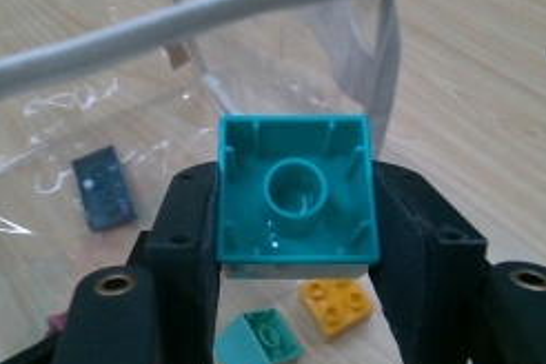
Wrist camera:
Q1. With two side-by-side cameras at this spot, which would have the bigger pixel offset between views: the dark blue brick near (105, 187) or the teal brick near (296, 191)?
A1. the teal brick

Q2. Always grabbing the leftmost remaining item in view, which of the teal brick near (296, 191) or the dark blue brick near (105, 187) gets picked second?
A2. the teal brick

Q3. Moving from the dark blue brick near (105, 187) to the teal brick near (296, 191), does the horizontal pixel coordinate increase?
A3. yes

